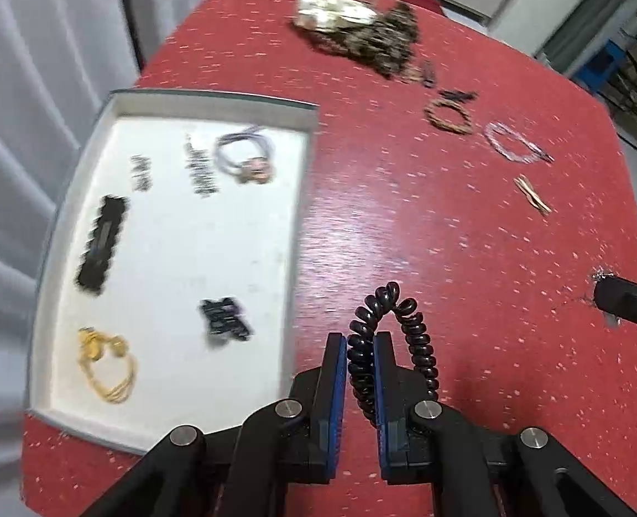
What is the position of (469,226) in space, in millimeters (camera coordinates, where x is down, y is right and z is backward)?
(-32, 146, -308)

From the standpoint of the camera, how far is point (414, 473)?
0.064 m

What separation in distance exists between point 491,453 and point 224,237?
0.241m

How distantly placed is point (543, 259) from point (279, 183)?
28.5 centimetres

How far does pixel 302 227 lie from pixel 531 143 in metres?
0.329

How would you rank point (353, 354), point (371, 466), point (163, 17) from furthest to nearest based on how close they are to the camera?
1. point (163, 17)
2. point (371, 466)
3. point (353, 354)

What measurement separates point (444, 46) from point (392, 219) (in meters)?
0.313

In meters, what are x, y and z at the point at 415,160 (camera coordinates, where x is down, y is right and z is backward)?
(-0.098, 0.095, -0.321)

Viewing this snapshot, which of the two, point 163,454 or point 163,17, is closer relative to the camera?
point 163,454

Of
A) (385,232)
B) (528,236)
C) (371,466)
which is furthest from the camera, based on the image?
(528,236)

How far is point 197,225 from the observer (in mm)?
264

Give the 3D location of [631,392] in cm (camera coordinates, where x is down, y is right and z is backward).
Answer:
(18.5, 40.7, -28.1)

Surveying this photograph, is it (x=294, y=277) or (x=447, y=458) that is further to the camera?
(x=294, y=277)

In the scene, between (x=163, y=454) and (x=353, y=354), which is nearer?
(x=163, y=454)

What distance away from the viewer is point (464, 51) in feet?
1.338

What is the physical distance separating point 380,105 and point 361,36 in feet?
0.317

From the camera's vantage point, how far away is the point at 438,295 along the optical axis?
282 mm

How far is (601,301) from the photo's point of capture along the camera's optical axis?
5.30 inches

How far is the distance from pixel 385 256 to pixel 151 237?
197mm

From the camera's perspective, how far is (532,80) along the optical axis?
0.423m

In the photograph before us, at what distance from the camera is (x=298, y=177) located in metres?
0.292

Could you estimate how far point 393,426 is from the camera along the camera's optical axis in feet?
0.243

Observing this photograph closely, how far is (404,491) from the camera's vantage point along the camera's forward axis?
225mm
